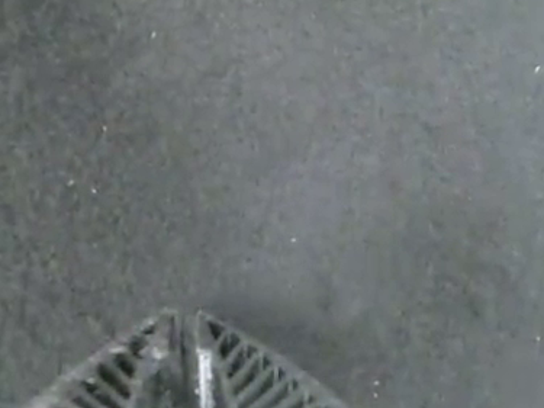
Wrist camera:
**Which is the more faraway one, the spot at (448, 195) or the spot at (50, 296)?**
spot at (448, 195)

**depth of the spot at (89, 196)
Report lengths in centimetres. Round it.**
15

**is the spot at (10, 381) more distant from the lens than the spot at (533, 218)**
No.

